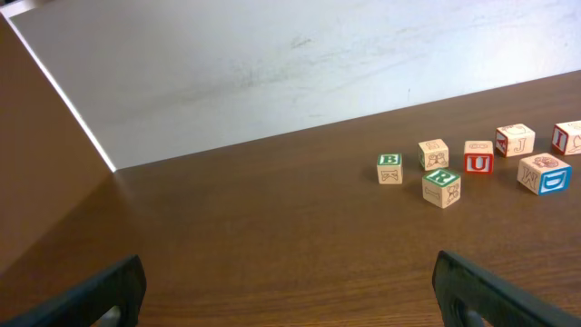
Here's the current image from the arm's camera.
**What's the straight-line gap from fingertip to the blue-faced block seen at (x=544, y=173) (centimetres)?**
33.1cm.

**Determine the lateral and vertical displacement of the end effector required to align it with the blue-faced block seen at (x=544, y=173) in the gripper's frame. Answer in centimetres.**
Right: 26.0cm / down: 6.8cm.

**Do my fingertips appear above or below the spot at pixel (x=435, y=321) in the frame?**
Above.

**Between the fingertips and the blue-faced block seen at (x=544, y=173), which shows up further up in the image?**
The blue-faced block seen at (x=544, y=173).

